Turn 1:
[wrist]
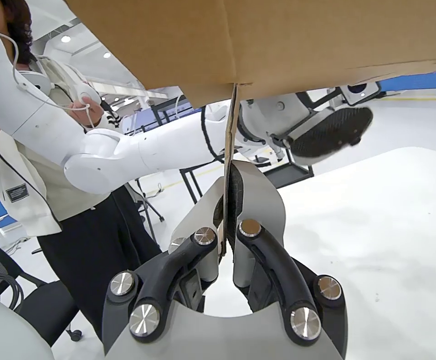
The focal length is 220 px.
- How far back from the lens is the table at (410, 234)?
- About 31.0 cm.
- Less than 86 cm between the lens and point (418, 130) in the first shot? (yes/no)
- No.
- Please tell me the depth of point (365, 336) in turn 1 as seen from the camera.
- About 22.5 cm.
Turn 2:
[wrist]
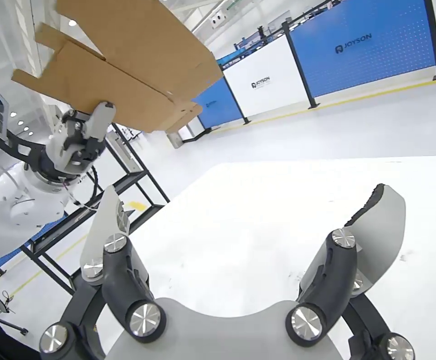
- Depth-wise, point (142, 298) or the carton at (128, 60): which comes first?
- Point (142, 298).
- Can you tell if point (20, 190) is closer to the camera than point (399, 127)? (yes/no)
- Yes.
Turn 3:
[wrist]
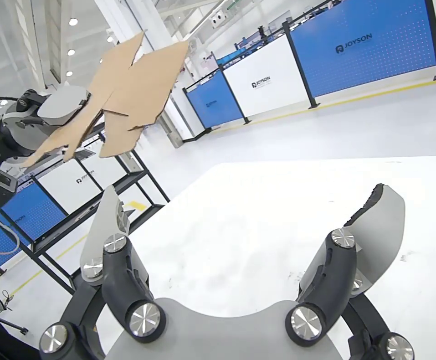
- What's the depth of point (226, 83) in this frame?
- About 368.2 cm.
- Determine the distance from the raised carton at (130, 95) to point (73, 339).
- About 19.2 cm.
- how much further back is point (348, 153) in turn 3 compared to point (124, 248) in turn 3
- About 162.9 cm.
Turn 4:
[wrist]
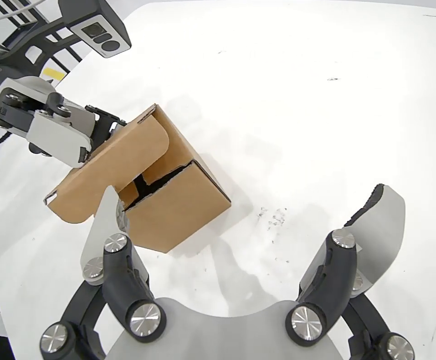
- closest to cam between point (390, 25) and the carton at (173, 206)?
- The carton at (173, 206).
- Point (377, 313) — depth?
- About 7.5 cm.
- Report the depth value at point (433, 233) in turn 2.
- About 24.8 cm.
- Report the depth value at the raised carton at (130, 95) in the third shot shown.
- About 20.9 cm.
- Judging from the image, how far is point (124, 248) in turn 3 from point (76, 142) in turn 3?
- About 17.0 cm.
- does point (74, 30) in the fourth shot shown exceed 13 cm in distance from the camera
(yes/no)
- Yes.
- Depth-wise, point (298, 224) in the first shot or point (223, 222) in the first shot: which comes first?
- Point (223, 222) in the first shot.
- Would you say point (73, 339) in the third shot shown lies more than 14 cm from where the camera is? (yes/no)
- No.
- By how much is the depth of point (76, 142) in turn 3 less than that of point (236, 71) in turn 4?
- 7.9 cm.
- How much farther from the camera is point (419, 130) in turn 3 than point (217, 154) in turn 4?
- 122.5 cm.
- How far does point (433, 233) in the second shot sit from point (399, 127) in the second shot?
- About 190.1 cm.
